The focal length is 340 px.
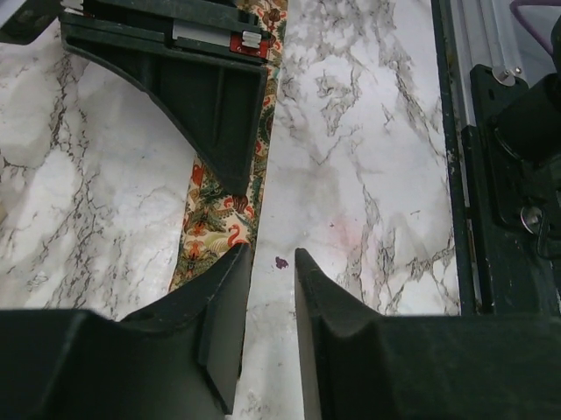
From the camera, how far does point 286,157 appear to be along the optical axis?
26.7 centimetres

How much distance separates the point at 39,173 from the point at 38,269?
62 mm

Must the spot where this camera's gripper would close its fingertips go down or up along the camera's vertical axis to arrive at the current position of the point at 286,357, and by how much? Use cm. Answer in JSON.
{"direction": "down", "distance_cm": 6.8}

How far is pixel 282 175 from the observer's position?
0.851 feet

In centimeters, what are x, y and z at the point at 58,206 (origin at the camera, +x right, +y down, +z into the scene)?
(-13.7, -0.4, 20.8)

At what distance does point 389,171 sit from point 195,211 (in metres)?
0.165

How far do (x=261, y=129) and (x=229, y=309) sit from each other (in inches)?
7.29

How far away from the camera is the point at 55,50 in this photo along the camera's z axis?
25.3cm

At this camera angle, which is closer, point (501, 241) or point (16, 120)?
point (16, 120)

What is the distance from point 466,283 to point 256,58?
0.740 ft

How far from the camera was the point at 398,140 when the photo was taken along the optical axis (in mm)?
307

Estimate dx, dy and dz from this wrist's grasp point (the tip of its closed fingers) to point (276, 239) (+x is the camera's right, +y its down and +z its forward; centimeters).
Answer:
(0.2, -0.1, 8.8)

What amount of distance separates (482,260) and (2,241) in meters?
0.335

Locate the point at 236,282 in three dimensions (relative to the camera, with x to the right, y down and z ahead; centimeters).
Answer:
(-1.6, 2.3, 11.7)

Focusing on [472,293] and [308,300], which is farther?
[472,293]

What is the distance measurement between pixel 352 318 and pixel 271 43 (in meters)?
0.298

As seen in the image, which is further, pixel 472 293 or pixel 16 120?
pixel 472 293

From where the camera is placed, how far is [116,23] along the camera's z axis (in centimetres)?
16.1

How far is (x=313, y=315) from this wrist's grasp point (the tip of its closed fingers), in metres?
0.074

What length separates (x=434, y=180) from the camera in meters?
0.299

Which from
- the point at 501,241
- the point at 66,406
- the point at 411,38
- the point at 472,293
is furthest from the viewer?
the point at 411,38

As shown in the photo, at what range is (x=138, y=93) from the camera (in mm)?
256

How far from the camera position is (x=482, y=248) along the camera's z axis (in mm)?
283

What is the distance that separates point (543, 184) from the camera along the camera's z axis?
318 millimetres

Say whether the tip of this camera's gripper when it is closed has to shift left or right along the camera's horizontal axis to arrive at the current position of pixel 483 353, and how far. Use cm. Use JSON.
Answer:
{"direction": "right", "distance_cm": 2.5}

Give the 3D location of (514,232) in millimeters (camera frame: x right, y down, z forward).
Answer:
(202, 16, 296)

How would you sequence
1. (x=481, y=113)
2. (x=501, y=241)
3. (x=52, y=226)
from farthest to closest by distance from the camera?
1. (x=481, y=113)
2. (x=501, y=241)
3. (x=52, y=226)
